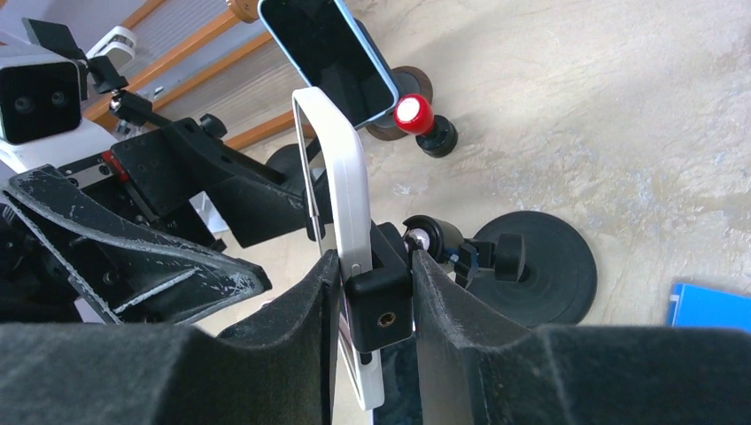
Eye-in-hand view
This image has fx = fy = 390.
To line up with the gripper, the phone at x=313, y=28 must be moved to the right in this image.
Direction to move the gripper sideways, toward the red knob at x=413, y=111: right.
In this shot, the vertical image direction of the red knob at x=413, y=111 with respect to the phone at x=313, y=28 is down.
